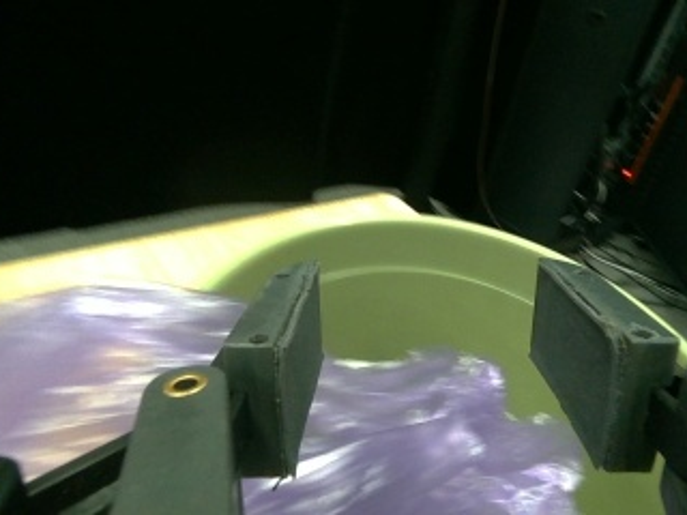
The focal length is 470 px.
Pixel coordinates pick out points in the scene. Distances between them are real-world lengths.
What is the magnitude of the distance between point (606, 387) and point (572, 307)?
0.016 metres

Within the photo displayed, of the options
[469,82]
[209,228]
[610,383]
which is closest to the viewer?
[610,383]

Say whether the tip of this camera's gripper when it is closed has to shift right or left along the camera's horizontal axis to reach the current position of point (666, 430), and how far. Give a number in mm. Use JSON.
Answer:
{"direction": "right", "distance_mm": 29}

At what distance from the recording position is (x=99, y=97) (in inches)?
47.23

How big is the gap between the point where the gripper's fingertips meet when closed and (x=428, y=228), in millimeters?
141

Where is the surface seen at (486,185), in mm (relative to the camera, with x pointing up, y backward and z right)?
(255, -1615, 507)

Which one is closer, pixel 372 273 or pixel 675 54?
pixel 372 273

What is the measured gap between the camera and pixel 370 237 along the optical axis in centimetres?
24.7

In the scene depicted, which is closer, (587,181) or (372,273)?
(372,273)

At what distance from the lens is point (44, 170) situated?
1.254 meters

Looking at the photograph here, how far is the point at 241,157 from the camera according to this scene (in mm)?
1435

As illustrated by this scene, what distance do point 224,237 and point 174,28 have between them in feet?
2.790

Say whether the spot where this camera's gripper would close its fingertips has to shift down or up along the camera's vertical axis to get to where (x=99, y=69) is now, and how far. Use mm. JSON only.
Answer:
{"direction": "up", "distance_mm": 455}

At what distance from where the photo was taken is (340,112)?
4.828 ft

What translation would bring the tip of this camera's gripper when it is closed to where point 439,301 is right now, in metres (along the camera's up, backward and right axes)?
(-0.019, -0.156, 0.036)

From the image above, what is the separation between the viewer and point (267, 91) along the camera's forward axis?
1.349 metres

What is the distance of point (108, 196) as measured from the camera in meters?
1.359

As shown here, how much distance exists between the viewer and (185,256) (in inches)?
20.81

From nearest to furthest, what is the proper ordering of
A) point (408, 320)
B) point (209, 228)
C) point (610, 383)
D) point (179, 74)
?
point (610, 383) → point (408, 320) → point (209, 228) → point (179, 74)

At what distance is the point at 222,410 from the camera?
62mm

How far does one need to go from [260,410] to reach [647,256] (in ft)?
7.284

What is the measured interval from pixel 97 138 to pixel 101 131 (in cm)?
2.1

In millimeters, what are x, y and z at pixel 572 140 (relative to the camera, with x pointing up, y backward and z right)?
(368, -1401, 718)

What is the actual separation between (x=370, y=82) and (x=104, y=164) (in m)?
0.789

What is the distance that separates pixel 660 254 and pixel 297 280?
1.997 m

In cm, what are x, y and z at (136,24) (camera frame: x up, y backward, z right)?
(54.7, -113.9, -48.2)
